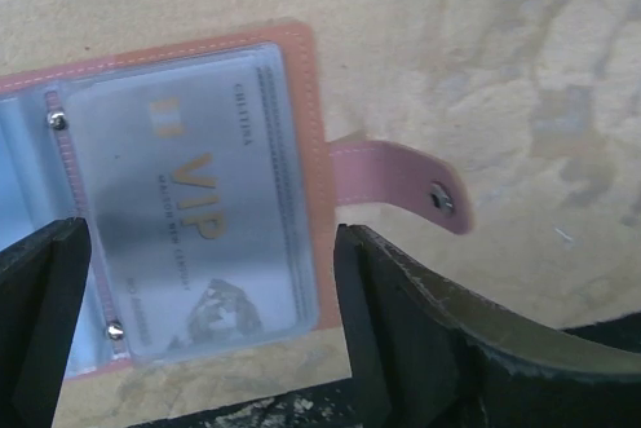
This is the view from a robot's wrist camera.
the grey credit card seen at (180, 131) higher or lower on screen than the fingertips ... Higher
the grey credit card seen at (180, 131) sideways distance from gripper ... Left 0.4 inches
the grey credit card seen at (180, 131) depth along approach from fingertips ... 1.1 inches
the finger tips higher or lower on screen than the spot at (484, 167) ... Lower
